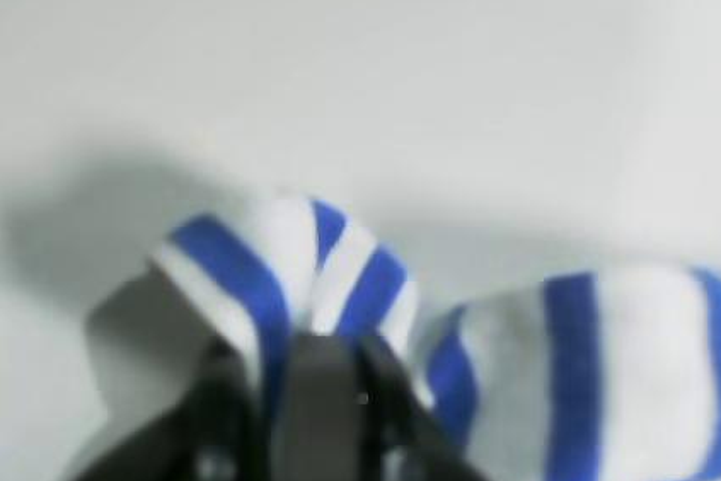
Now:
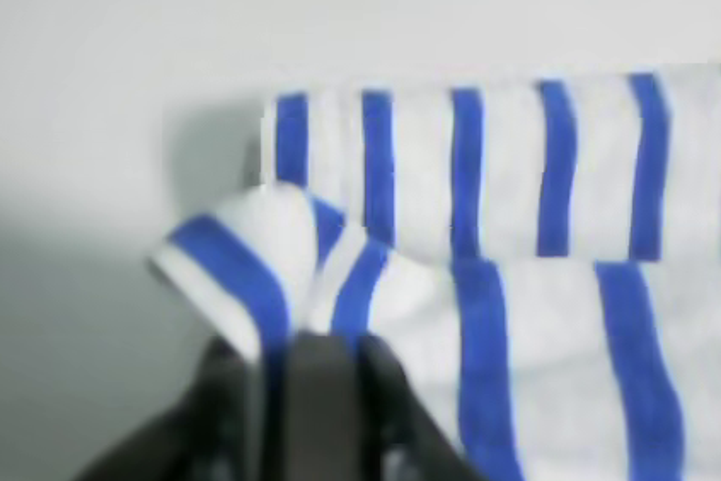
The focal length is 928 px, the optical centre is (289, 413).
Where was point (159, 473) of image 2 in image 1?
on the gripper
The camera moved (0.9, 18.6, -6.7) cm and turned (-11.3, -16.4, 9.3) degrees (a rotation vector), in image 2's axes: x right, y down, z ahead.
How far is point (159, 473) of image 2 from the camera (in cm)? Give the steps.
In image 1: it moves with the camera, so can't triangulate
Depth by eye ~ 9.2 cm
